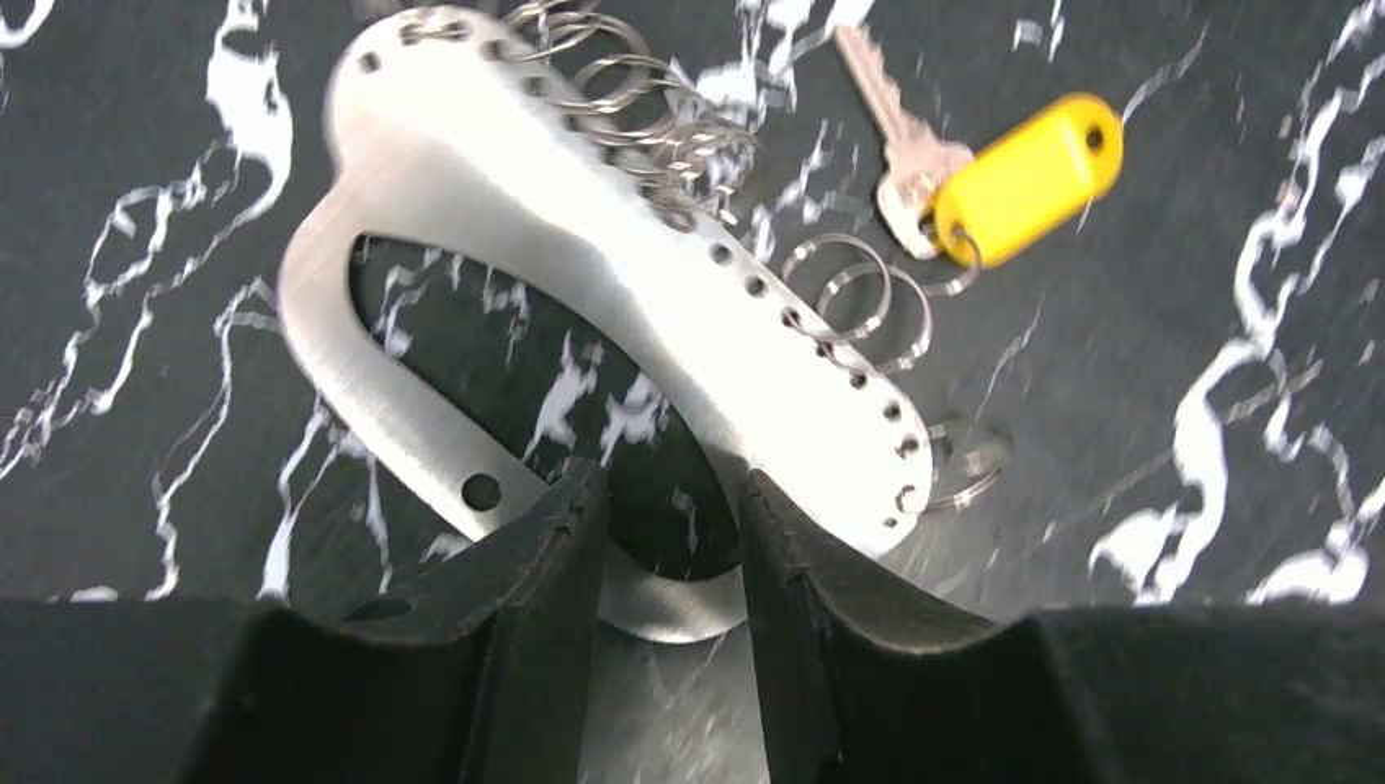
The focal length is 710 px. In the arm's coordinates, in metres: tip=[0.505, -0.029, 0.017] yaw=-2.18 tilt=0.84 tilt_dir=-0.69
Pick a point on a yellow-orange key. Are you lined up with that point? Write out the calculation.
Yellow-orange key: at (1046, 170)
Going straight down, the gripper lands at: (667, 480)
Gap right in the image ≈ 0.080 m
Gap up in the image ≈ 0.065 m
Image right, in the arm's axes = (cos(yaw), sin(yaw)) = (cos(-2.18), sin(-2.18)) = (-0.572, -0.820)
Image up, in the arm's axes = (-sin(yaw), cos(yaw)) = (0.820, -0.572)
Move = gap right * image right + gap up * image up = 0.080 * (-0.572, -0.820) + 0.065 * (0.820, -0.572) = (0.008, -0.103) m
Target = tip + move = (0.505, -0.029) + (0.008, -0.103) = (0.513, -0.132) m
Distance to move = sqrt(0.008^2 + (-0.103)^2) = 0.103 m
Lined up (within 0.02 m)? 0.103 >= 0.02, so no
